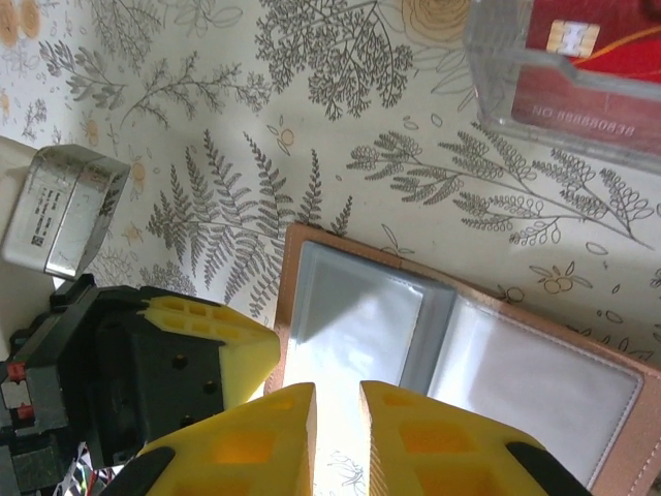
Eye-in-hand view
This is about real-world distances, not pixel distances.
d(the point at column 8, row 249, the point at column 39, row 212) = 1.5 cm
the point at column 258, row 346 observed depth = 18.0 cm
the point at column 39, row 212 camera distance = 13.0 cm
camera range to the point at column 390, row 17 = 15.3 cm
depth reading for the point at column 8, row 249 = 12.9 cm
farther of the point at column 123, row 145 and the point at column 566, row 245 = the point at column 123, row 145
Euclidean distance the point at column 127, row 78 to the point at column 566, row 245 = 25.7 cm
